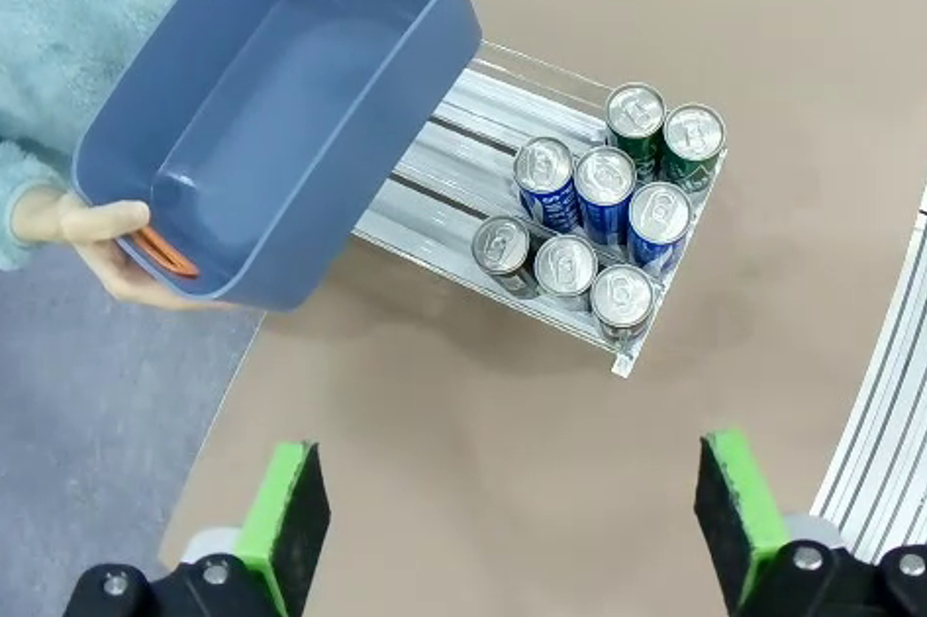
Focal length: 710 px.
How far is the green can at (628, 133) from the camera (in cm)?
58.9
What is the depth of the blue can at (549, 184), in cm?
60.1
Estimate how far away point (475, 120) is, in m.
0.75
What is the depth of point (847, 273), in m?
0.66
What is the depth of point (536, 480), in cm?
65.2
